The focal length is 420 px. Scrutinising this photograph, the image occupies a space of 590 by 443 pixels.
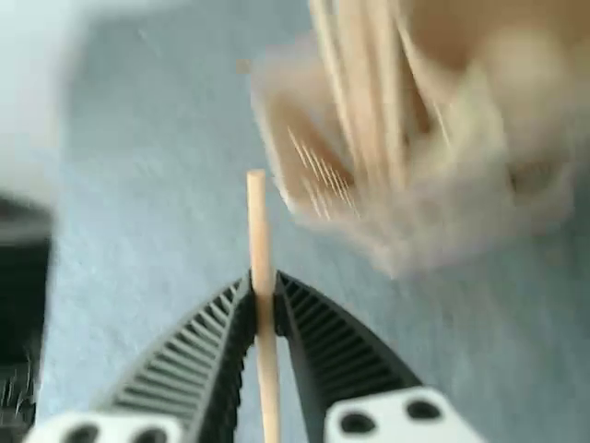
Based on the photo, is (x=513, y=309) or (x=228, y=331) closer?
(x=228, y=331)

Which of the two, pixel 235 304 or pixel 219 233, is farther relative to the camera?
pixel 219 233

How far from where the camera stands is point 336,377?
0.286 ft

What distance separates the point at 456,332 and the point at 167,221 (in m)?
0.269

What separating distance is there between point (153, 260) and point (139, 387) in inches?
12.95

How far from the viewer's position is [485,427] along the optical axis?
26.7 cm

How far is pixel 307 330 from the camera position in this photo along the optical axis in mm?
103

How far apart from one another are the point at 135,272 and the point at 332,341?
1.136 ft

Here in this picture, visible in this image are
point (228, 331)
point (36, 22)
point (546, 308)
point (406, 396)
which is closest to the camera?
point (406, 396)

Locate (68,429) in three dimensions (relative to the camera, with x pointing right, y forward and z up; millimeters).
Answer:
(-38, 71, -35)

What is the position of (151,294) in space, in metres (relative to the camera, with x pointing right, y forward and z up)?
(-0.133, 0.392, -0.066)

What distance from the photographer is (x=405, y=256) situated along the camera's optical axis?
0.302m

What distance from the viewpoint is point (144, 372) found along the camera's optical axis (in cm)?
8.8

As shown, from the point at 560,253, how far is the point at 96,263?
40.1 cm

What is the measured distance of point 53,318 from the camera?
0.433 meters

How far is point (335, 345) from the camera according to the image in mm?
97

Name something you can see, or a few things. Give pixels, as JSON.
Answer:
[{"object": "single wooden chopstick", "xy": [259, 240]}, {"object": "blurred basket", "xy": [415, 194]}]

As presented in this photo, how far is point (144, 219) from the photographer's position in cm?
40.8
